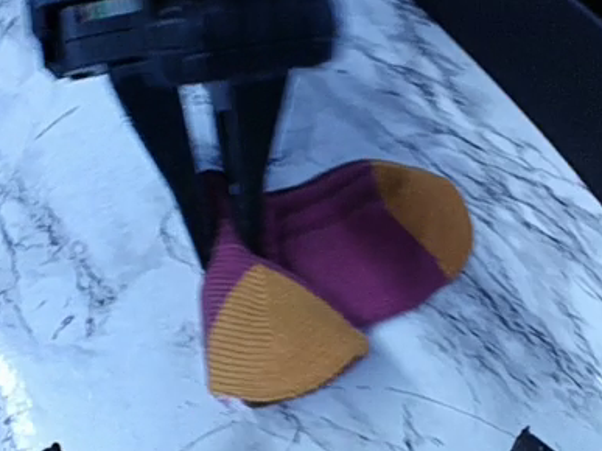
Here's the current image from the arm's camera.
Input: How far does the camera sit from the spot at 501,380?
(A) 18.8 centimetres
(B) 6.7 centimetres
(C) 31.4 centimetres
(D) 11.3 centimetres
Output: (A)
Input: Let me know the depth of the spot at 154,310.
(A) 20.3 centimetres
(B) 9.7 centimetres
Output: (A)
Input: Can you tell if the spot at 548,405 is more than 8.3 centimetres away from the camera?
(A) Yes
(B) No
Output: (A)
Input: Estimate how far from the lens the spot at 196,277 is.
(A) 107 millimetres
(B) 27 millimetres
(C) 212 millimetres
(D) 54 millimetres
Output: (C)
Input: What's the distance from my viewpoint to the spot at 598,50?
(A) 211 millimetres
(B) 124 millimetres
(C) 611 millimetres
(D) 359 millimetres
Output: (A)
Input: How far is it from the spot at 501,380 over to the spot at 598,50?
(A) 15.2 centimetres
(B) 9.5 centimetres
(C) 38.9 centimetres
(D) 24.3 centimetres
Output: (A)
